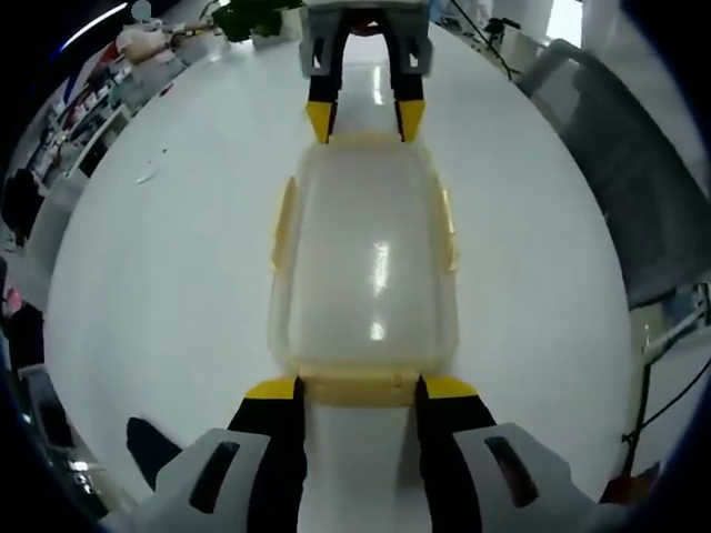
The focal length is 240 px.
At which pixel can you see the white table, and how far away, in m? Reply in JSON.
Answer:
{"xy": [167, 278], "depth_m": 0.154}

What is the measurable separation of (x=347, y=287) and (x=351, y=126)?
6.53 inches

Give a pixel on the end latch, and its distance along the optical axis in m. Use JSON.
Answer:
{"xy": [361, 385], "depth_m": 0.112}

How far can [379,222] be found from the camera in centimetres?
15.9

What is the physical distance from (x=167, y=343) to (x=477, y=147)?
330mm

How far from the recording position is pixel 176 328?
0.138 m

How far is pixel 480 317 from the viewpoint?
0.437ft

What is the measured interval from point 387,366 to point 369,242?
0.079m

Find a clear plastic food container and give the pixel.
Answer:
(367, 267)

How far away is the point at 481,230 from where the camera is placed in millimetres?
156

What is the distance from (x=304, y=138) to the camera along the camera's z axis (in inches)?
7.97

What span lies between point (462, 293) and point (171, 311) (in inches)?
8.64

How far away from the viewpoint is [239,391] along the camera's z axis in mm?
122

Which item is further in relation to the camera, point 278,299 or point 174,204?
point 174,204

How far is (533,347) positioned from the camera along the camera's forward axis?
0.400 feet

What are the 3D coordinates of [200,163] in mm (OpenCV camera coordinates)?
(-186, -120, 206)

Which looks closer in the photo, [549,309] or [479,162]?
[549,309]

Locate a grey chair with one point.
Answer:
[622,189]

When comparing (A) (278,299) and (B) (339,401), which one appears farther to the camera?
(A) (278,299)

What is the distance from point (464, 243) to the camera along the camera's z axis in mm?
152

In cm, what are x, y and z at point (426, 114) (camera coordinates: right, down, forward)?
(7.1, -16.7, 21.2)

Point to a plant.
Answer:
(250, 17)
